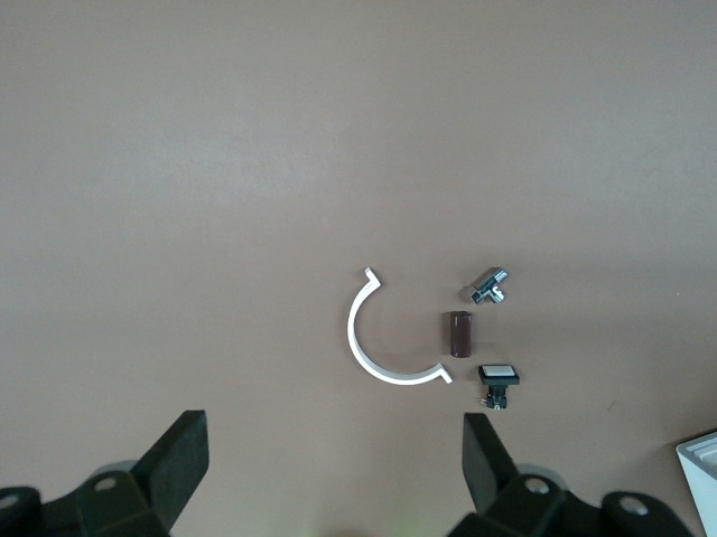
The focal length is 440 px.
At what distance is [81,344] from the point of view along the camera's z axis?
0.66 m

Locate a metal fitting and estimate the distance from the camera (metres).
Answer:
(491, 284), 0.596 metres

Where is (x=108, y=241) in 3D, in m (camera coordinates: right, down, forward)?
(-0.371, -0.047, 0.630)

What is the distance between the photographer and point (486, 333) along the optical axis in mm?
626

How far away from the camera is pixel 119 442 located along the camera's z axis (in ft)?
2.23

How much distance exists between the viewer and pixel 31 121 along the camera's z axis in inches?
23.89

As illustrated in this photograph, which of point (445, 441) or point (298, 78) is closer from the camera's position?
point (298, 78)

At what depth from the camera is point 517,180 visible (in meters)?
0.59

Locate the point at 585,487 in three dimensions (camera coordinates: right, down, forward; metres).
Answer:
(0.341, 0.328, 0.658)

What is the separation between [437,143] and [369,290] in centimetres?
22.0

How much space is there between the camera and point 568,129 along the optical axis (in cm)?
57.8

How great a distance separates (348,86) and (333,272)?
25.4 cm

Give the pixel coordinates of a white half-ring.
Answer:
(353, 336)

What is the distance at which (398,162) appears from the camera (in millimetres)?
595

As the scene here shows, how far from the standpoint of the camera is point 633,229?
594 millimetres

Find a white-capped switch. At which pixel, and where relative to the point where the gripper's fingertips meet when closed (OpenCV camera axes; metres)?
(497, 377), offset (0.200, 0.084, 0.441)

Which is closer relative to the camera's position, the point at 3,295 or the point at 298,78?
the point at 298,78

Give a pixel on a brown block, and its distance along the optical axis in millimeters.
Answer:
[462, 333], 601 millimeters

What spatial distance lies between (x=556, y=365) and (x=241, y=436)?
1.595ft

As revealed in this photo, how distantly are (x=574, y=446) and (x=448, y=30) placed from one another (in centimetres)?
62.1

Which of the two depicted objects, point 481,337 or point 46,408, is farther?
point 46,408
